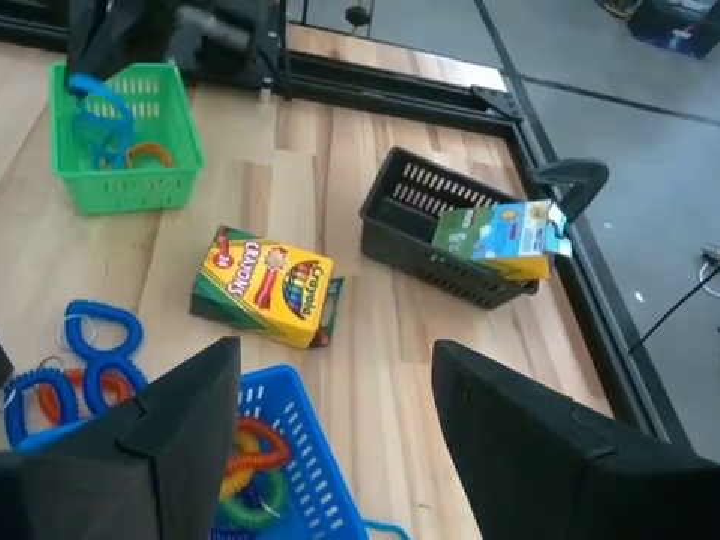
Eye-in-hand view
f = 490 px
**Was the camera aimed too far left to have the blue coil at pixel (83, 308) centred?**
No.

**Would a small pan to the left move the blue coil closer to the edge of the picture?**
No.

